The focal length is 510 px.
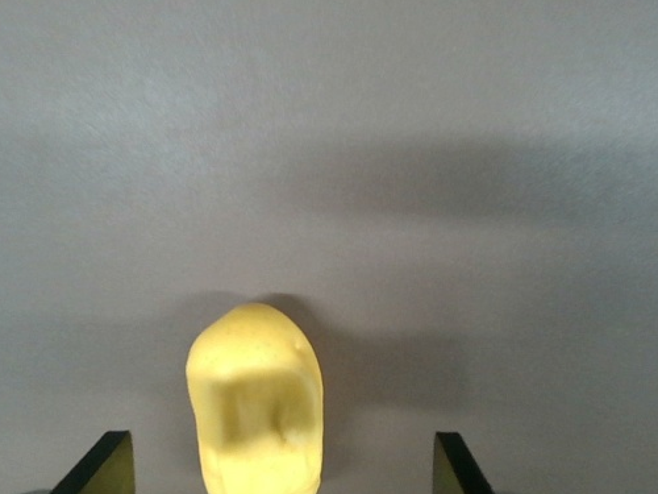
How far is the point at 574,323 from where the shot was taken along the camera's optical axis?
0.724ft

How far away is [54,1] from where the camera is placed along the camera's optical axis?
0.679 ft

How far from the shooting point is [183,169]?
216 millimetres

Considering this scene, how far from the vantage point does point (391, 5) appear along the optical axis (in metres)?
0.20

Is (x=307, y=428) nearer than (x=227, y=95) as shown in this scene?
Yes

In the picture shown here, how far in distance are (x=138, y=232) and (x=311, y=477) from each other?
125mm

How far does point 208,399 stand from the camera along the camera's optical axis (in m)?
0.18

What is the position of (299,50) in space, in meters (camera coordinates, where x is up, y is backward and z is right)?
(0.078, -0.206, -0.012)

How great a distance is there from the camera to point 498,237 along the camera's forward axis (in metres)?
0.22

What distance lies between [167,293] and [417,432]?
0.430 ft

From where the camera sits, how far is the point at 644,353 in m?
0.22

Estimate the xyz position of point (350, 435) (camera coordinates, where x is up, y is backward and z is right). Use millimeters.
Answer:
(-88, -234, 10)

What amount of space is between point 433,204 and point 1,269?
0.640ft

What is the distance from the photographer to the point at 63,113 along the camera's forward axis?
8.43 inches

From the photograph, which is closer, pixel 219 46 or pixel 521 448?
pixel 219 46

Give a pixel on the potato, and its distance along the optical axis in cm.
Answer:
[255,415], 17.8 cm

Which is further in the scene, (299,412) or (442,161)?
(442,161)

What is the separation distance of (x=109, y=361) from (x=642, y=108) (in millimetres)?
252
